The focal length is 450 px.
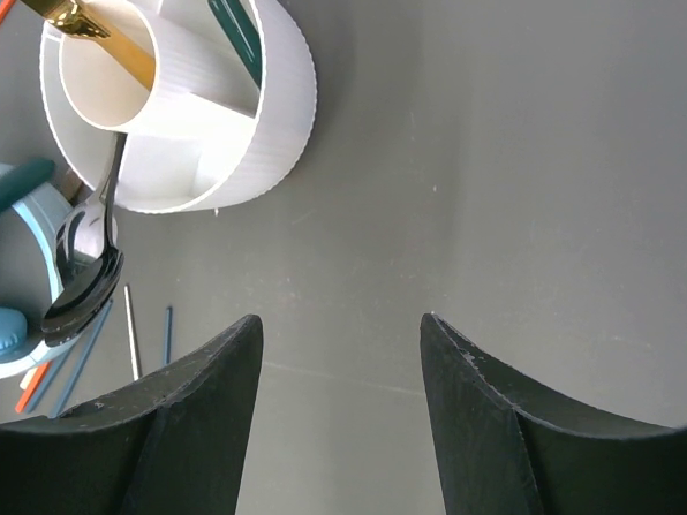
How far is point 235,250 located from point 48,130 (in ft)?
0.681

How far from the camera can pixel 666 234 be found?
0.845 ft

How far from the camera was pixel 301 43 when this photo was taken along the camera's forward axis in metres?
0.276

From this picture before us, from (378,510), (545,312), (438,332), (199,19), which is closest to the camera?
(438,332)

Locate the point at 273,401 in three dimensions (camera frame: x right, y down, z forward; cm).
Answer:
(-5.6, 11.6, 36.3)

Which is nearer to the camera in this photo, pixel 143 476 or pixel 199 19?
pixel 143 476

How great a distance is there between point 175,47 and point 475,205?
19.4 cm

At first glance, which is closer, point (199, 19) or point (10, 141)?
point (199, 19)

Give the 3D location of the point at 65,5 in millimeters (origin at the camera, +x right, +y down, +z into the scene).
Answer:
(-132, -120, 216)

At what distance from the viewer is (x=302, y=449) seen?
0.361 meters

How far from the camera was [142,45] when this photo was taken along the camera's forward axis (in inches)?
9.43

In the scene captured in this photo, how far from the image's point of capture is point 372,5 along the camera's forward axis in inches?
11.51

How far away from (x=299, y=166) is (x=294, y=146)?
0.149 feet

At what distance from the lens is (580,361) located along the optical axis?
0.929 feet

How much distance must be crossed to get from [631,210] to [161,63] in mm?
268

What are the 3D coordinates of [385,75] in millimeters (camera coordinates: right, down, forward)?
(28, -120, 297)

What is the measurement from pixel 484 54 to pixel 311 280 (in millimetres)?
190

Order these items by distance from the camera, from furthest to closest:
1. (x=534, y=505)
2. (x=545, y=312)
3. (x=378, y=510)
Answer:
(x=378, y=510)
(x=545, y=312)
(x=534, y=505)

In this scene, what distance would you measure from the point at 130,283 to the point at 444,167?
0.281m

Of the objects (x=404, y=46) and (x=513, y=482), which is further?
(x=404, y=46)

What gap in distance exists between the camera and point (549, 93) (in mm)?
267

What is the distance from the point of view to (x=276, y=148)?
25.9cm

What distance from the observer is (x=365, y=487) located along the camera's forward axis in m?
0.347
